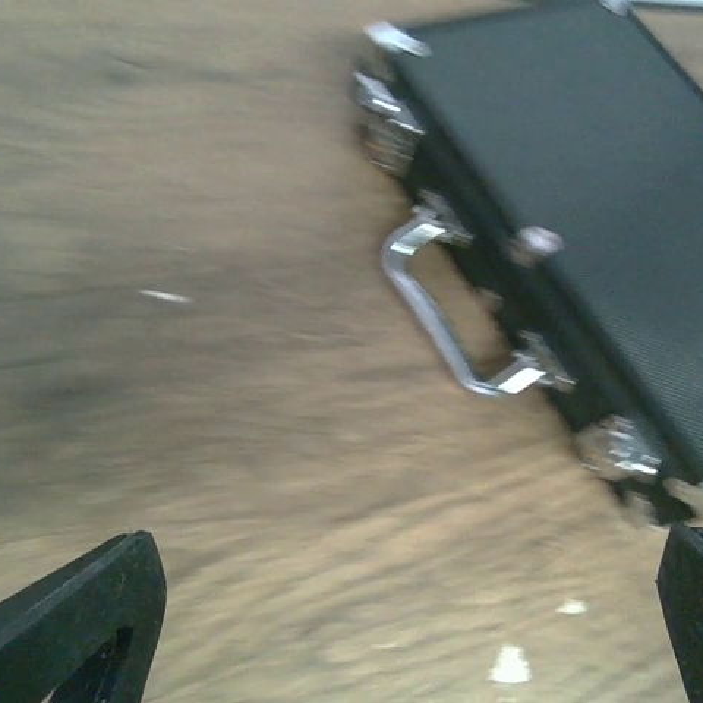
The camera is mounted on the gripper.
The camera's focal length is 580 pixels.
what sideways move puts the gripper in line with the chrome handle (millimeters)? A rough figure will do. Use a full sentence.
Centering the tool tip on the chrome handle calls for a sideways translation of 8 millimetres to the right.
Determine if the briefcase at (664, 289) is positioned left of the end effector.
no
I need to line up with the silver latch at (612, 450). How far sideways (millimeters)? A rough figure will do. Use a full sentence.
With respect to the gripper tips, the lateral displacement of the silver latch at (612, 450) is 98 millimetres to the right.
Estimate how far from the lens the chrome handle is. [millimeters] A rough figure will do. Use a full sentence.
The camera sees the chrome handle at a depth of 313 millimetres.
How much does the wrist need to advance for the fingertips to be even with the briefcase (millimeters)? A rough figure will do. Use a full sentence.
Looking down the gripper's axis, the fingertips are behind the briefcase by 204 millimetres.
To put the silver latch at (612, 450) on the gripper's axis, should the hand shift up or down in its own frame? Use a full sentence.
In the gripper's frame, the vertical direction toward the silver latch at (612, 450) is down.
